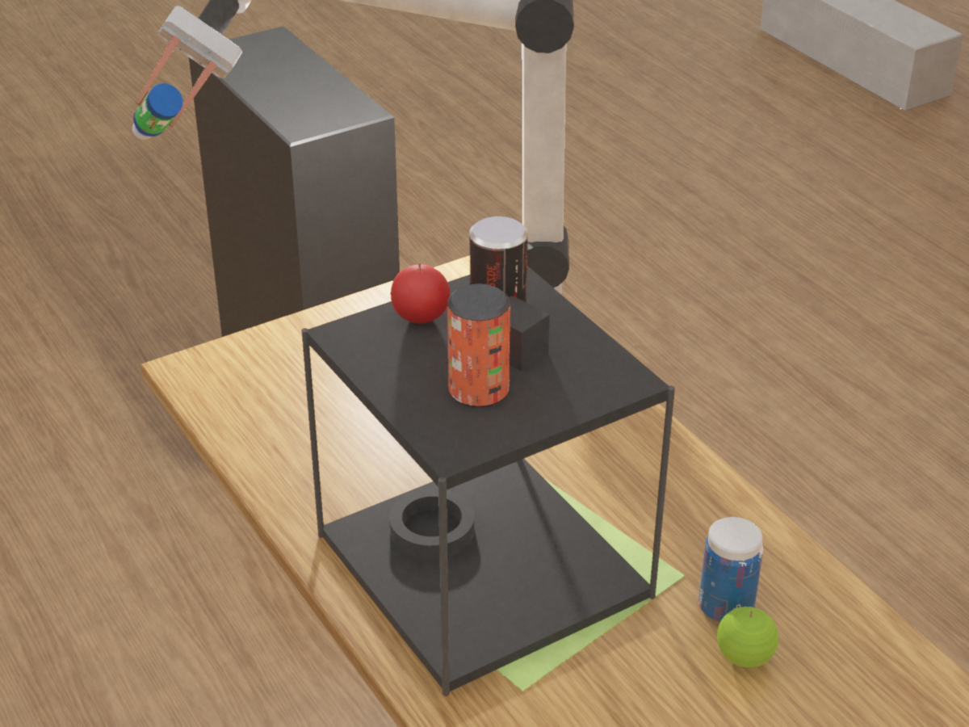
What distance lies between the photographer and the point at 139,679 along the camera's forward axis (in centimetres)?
300.8

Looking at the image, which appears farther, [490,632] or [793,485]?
[793,485]

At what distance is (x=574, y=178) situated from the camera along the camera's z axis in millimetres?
4544

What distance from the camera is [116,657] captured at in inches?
120.23

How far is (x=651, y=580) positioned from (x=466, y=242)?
2.44 metres

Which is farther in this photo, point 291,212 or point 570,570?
point 291,212

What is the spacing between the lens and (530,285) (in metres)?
1.90

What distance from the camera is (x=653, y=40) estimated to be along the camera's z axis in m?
5.29

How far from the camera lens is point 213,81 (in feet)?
10.19

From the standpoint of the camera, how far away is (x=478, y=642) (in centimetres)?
184.9

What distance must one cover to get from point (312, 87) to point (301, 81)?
36mm

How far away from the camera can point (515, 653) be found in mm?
1840

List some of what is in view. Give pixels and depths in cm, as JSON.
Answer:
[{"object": "jar", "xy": [730, 567], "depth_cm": 183.8}]

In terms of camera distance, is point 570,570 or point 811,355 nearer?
point 570,570

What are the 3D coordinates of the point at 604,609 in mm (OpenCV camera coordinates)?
(144, 295, 1893)

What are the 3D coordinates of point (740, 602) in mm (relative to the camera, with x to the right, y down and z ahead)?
(304, 284, 1872)

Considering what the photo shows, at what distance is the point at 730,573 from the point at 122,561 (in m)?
1.77

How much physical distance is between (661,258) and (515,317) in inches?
98.29
